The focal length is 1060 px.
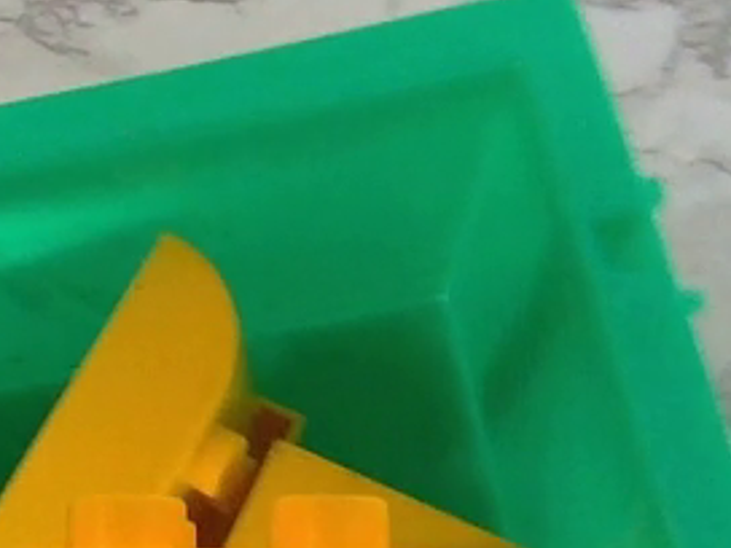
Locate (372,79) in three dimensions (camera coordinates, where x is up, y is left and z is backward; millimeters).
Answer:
(23, 0, -132)

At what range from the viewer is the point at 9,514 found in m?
0.128

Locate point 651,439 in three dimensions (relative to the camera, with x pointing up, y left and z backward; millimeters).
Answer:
(-18, -30, -117)

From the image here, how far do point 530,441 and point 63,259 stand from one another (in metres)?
0.073

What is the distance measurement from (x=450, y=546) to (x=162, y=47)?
0.130m

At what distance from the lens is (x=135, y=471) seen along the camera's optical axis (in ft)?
0.432

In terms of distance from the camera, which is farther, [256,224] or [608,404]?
[256,224]

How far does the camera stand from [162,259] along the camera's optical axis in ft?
0.469

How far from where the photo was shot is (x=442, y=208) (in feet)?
0.526

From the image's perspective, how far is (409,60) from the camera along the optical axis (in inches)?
5.21

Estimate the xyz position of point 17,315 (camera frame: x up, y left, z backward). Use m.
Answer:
(-0.006, 0.055, -0.162)

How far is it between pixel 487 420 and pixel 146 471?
0.236 ft

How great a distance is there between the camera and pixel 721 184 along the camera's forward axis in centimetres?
21.5

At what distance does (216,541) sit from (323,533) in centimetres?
6.4

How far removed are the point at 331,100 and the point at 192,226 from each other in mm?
30

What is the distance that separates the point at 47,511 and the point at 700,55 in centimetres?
16.1

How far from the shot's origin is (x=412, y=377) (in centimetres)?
19.5

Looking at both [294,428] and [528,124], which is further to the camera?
[294,428]

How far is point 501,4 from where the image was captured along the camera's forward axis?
5.32 inches

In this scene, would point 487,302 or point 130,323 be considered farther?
point 487,302

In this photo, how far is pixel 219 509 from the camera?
136 millimetres
